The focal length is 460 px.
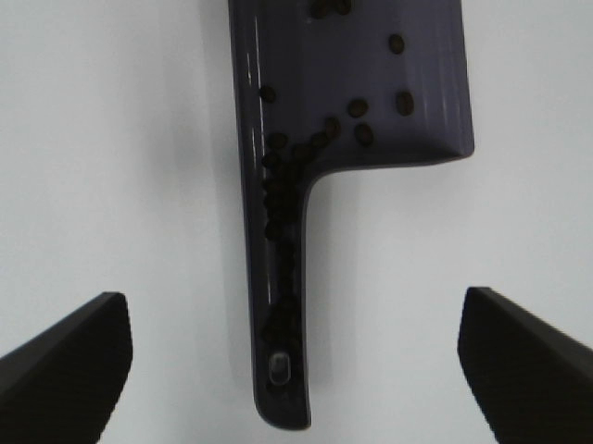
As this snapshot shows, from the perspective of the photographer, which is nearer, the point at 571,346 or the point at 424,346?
the point at 571,346

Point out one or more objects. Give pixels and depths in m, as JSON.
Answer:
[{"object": "coffee bean", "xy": [362, 132], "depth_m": 0.223}]

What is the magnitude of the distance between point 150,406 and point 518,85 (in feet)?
0.869

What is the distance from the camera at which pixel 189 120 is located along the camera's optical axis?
8.56 inches

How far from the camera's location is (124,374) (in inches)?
4.53

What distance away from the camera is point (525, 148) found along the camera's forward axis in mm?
240

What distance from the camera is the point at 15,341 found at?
0.244 metres

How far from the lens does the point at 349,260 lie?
25.0cm

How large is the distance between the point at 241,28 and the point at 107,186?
0.099m

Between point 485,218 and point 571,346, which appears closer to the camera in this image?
point 571,346

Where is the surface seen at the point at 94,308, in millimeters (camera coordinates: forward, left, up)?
(104, 45, -24)

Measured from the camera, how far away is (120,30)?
7.94 inches

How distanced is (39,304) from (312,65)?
7.27 inches

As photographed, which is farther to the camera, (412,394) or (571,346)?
(412,394)

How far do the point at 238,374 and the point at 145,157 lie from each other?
13.5cm

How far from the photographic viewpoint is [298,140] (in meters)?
0.222

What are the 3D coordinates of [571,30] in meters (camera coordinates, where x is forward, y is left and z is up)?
(0.222, -0.133, 0.083)

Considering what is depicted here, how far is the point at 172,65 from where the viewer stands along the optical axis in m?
0.208
